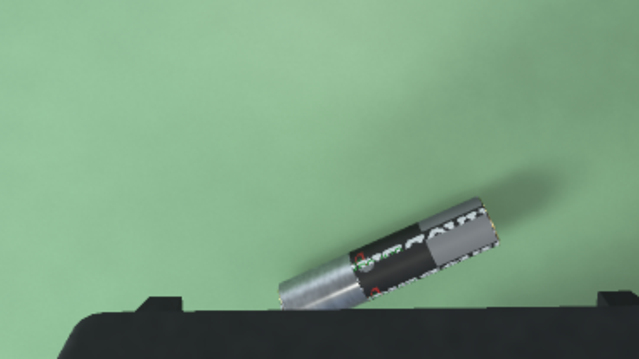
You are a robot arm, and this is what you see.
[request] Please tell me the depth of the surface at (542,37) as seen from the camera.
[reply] Around 0.152 m
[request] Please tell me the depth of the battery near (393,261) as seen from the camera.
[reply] Around 0.156 m
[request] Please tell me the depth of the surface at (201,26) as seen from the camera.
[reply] Around 0.150 m
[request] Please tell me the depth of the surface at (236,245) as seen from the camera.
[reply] Around 0.165 m
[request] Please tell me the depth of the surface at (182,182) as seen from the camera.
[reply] Around 0.160 m
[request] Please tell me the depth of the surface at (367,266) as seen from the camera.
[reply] Around 0.157 m
